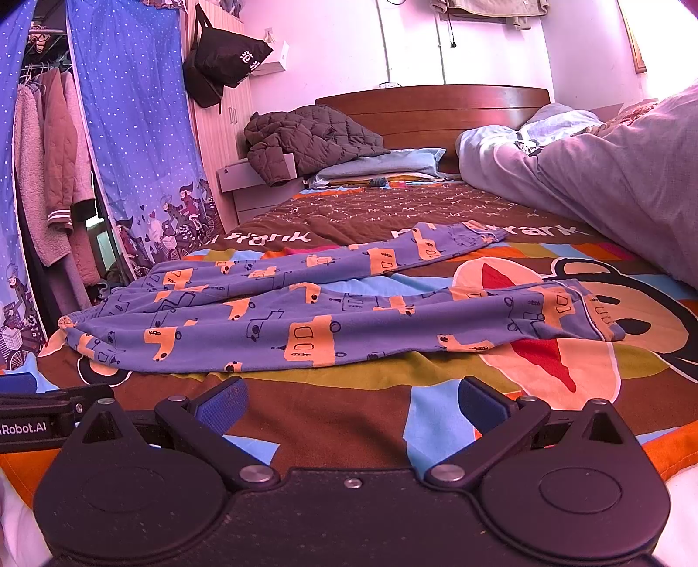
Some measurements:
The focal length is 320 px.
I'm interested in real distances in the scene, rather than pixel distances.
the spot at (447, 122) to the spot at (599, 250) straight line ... 150.9 cm.
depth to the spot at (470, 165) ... 117.5 cm.
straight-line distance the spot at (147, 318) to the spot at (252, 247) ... 34.0 cm.
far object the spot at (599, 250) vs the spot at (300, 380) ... The spot at (599, 250).
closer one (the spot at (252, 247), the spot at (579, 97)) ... The spot at (252, 247).
